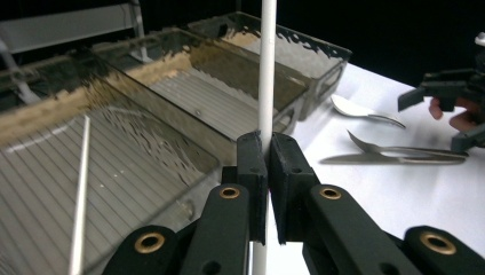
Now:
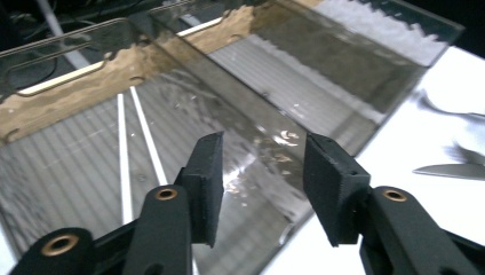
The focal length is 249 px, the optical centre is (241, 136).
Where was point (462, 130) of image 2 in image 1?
[363, 128]
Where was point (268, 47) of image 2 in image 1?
[203, 76]
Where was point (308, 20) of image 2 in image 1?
[228, 52]
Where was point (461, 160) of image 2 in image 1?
[360, 151]
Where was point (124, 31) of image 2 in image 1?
[70, 67]
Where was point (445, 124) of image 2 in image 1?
[350, 125]
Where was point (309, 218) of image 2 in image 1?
hidden
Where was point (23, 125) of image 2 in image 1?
out of view
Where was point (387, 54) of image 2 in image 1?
[288, 72]
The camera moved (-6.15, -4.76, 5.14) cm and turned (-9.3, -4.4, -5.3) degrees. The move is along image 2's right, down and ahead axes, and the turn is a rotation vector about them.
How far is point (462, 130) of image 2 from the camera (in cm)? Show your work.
Same point in image 1: (363, 128)
Lens distortion: small
Corrected for the turn = (363, 128) rotated by (9.3, 4.4, 5.3) degrees = (392, 99)
Shift in x = 392 − 462 = -70 px
Pixels from centre = 392 − 241 = 151 px
Depth = (focal length × move right − pixels from centre × move ahead) ÷ shift = (249 × (-6.15) − 151 × 5.14) ÷ (-70) = (-1531.35 − 776.14) ÷ (-70) = -2307.49 ÷ (-70) = 33.0 cm
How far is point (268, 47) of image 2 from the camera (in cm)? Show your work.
Same point in image 1: (203, 76)
Lens distortion: small
Corrected for the turn = (203, 76) rotated by (9.3, 4.4, 5.3) degrees = (229, 29)
Shift in x = 229 − 268 = -39 px
Pixels from centre = 229 − 241 = -12 px
Depth = (focal length × move right − pixels from centre × move ahead) ÷ shift = (249 × (-6.15) − (-12) × 5.14) ÷ (-39) = (-1531.35 − (-61.68)) ÷ (-39) = -1469.67 ÷ (-39) = 37.7 cm
